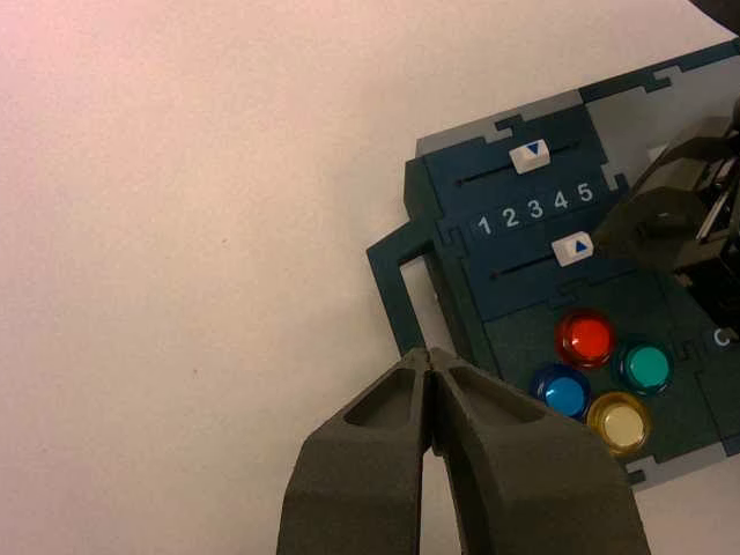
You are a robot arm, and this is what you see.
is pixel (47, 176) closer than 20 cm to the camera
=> no
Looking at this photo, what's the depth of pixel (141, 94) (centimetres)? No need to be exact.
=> Pixel (141, 94) appears at a camera distance of 38 cm.
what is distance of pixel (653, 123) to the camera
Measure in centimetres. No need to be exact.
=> Pixel (653, 123) lies at roughly 27 cm from the camera.
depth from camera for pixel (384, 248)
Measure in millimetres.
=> Measured from the camera, pixel (384, 248) is 270 mm away.
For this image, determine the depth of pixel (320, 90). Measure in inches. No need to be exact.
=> Relative to the camera, pixel (320, 90) sits at a depth of 15 in.
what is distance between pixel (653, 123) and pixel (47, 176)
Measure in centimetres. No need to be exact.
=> The segment joining pixel (653, 123) and pixel (47, 176) has a length of 41 cm.
